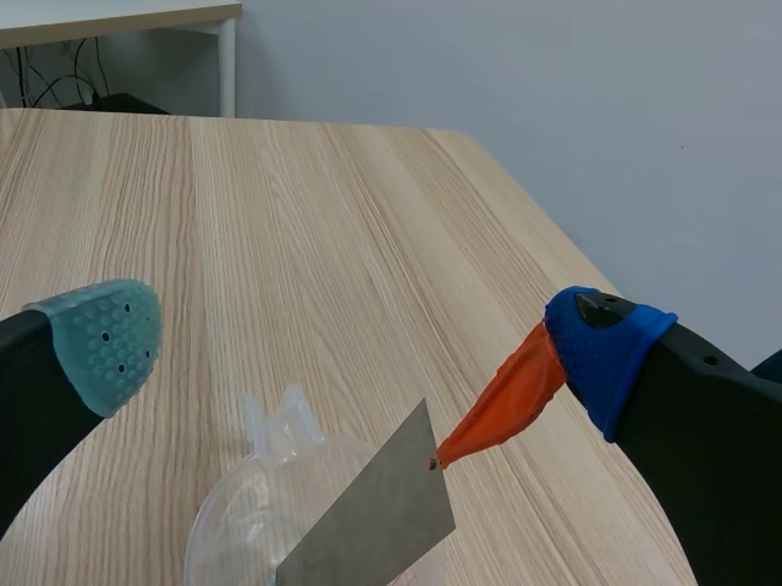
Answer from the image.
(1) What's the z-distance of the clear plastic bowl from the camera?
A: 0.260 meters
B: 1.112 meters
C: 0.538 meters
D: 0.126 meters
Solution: A: 0.260 meters
